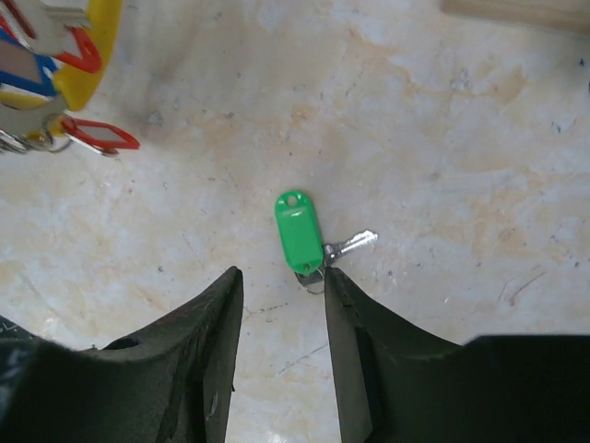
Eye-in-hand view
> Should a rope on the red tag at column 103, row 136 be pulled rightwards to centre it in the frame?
Yes
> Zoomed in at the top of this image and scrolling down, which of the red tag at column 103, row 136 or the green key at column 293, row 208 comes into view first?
The red tag
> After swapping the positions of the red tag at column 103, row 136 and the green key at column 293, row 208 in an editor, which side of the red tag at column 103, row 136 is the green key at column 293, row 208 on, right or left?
Left
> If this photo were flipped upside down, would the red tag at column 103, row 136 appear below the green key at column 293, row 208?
Yes
